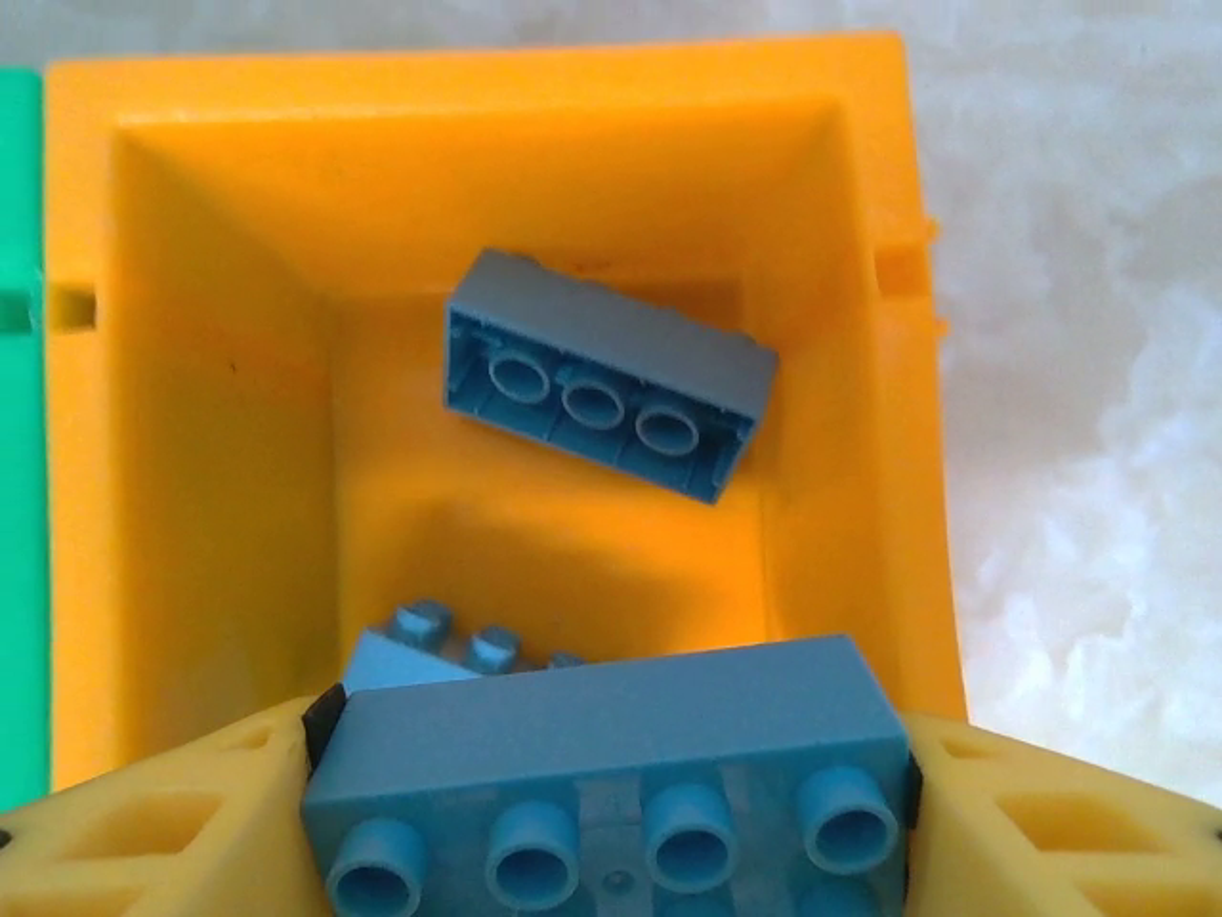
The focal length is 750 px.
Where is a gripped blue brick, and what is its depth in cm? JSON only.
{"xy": [608, 774], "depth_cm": 7.3}
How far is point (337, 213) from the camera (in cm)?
13.0
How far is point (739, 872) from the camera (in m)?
0.077
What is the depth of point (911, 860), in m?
0.083
